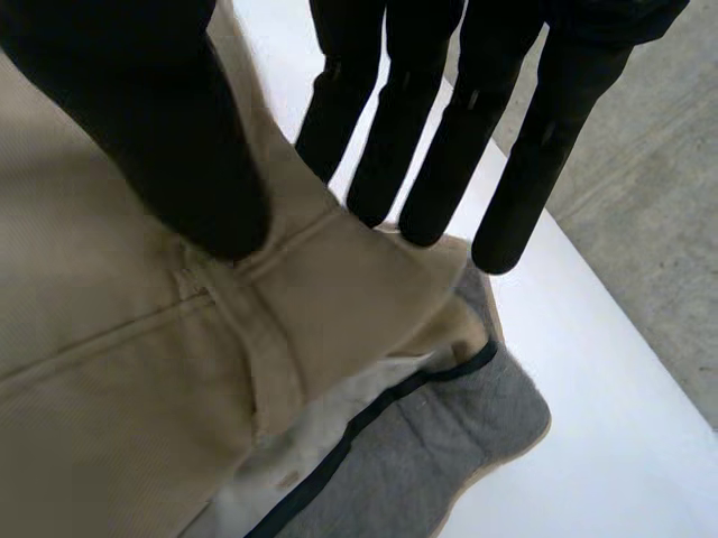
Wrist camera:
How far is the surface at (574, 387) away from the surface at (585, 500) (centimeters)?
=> I get 8.5 cm.
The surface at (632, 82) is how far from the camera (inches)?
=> Around 18.5 in.
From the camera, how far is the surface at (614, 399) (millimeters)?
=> Estimated at 303 mm.
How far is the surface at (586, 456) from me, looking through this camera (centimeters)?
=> Depth: 23.4 cm.
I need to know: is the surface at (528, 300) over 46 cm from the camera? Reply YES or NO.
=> NO
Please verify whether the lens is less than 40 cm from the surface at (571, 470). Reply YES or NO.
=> YES
